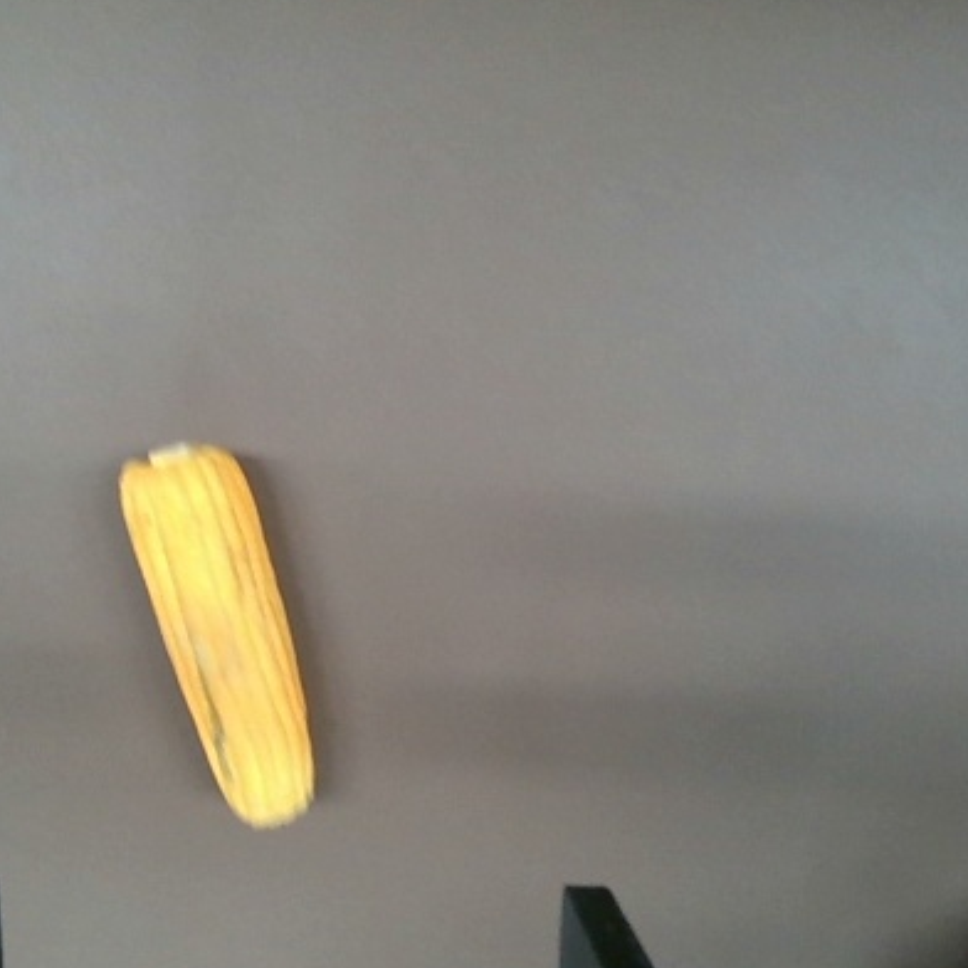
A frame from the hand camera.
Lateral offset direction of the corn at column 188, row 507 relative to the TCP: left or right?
left
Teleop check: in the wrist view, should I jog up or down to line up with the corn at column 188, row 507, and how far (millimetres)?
57 up
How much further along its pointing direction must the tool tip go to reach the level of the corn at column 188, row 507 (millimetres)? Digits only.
197
